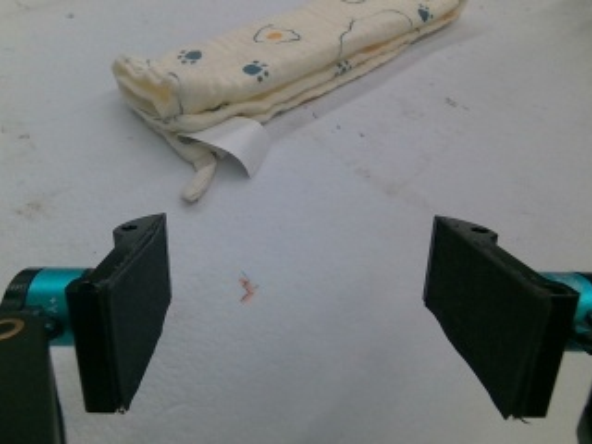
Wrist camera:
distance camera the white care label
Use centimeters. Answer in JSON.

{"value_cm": 19.8}

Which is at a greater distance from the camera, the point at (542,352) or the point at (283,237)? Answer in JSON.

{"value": "point at (283,237)"}

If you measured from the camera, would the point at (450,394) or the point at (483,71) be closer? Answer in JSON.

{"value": "point at (450,394)"}

